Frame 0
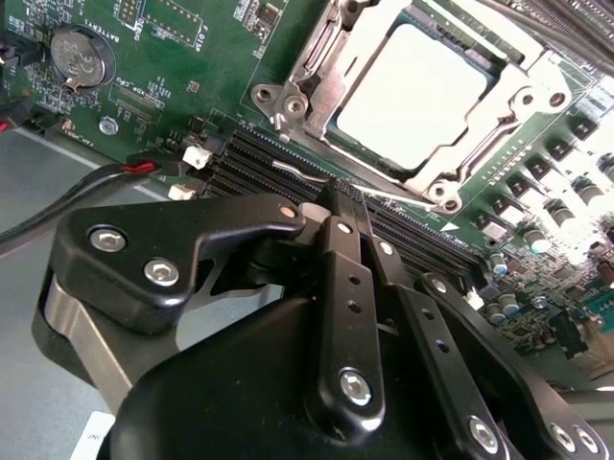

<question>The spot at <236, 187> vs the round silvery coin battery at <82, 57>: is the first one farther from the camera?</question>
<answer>yes</answer>
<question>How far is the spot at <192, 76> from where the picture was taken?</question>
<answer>approx. 14.6 centimeters</answer>
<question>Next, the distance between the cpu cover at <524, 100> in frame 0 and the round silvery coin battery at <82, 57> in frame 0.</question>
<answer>approx. 16.3 centimeters</answer>
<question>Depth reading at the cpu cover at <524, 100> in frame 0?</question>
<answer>approx. 13.5 centimeters</answer>
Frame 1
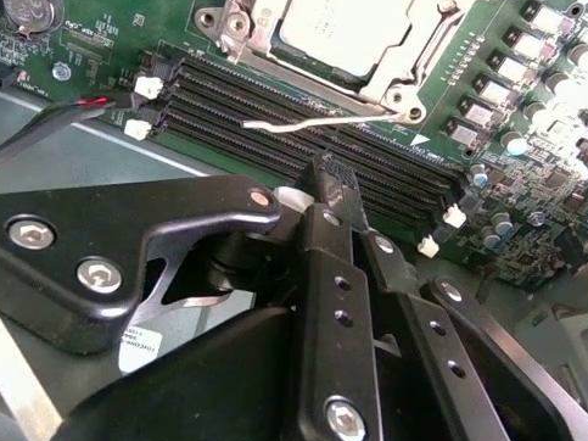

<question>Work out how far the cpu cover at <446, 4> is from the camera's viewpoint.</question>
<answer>approx. 17.8 centimeters</answer>
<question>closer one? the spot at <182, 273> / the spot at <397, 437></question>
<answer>the spot at <397, 437></answer>
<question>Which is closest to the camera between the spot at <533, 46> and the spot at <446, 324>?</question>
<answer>the spot at <446, 324></answer>
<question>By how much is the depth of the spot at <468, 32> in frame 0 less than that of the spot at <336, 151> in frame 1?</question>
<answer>9.2 centimeters</answer>
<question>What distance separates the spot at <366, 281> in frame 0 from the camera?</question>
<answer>approx. 9.7 centimeters</answer>
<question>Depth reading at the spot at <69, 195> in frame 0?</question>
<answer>approx. 11.8 centimeters</answer>
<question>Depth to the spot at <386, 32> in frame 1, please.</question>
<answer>approx. 18.1 centimeters</answer>
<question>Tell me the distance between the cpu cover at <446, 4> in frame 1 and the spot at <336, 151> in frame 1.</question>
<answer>approx. 7.3 centimeters</answer>
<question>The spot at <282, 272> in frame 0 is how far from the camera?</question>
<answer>approx. 11.3 centimeters</answer>
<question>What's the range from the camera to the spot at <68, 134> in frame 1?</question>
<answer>approx. 20.7 centimeters</answer>
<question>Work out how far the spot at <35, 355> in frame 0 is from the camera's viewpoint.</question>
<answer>approx. 10.8 centimeters</answer>
